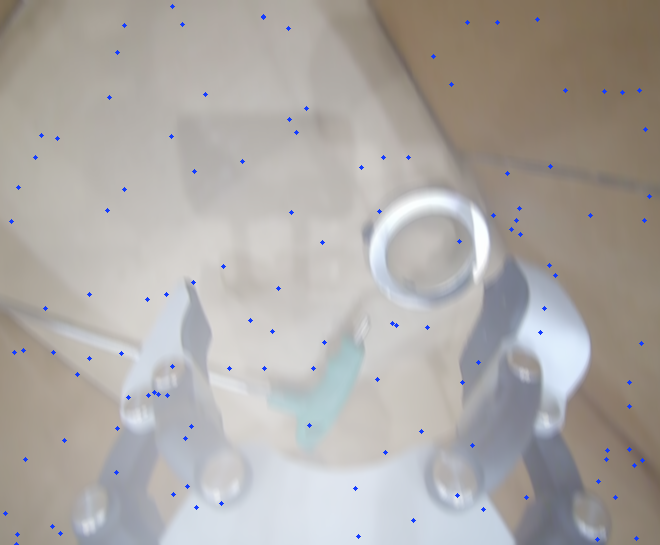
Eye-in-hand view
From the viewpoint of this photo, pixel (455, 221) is 13.0 cm away.
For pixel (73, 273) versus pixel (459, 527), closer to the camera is pixel (459, 527).
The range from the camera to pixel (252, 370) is 16.9 cm.
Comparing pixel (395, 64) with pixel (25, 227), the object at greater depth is pixel (25, 227).
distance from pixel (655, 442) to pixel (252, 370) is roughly 17.9 cm
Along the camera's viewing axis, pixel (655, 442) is 9.7 cm out.
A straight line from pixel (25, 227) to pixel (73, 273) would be 2.8 cm long.
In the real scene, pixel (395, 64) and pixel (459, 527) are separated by 13.7 cm, point to point.
